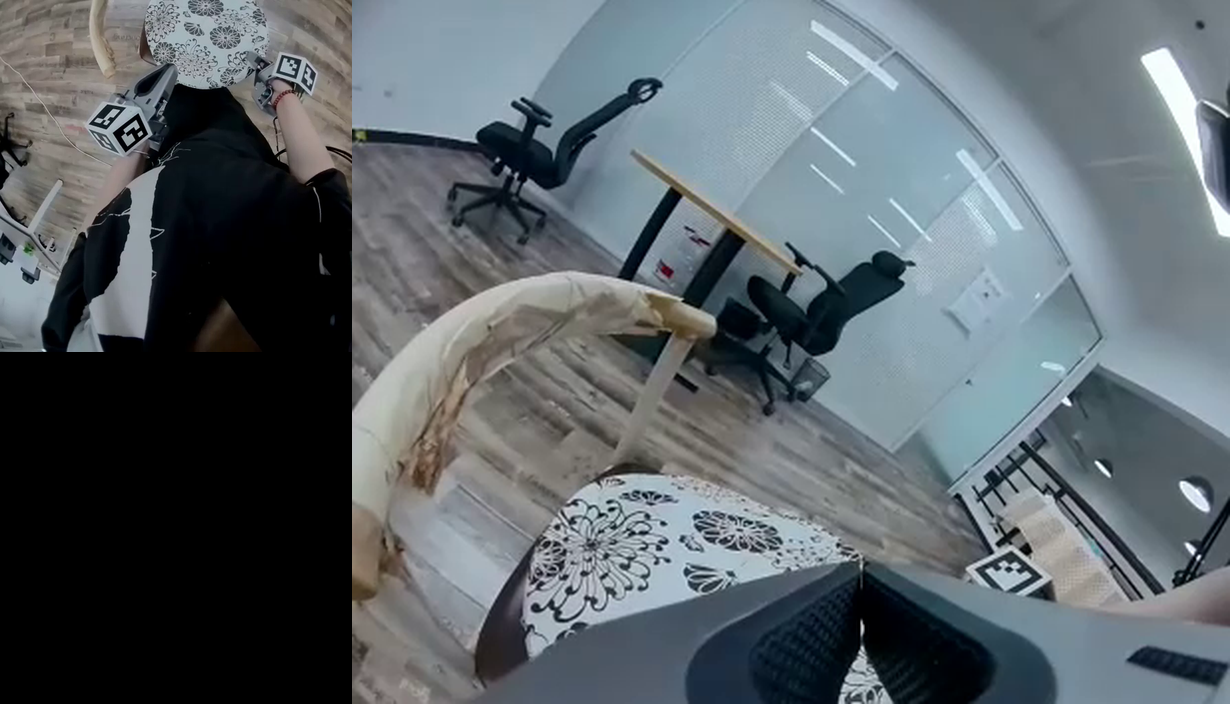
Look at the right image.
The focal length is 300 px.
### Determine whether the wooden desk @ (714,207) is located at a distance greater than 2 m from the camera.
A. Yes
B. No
B. No

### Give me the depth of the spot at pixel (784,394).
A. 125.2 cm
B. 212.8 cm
B. 212.8 cm

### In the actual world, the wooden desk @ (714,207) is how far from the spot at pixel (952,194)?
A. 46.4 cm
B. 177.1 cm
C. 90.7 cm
B. 177.1 cm

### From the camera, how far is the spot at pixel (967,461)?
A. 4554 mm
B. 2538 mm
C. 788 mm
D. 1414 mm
B. 2538 mm

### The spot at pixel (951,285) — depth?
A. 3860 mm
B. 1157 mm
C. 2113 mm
C. 2113 mm

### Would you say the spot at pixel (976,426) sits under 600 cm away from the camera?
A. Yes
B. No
A. Yes

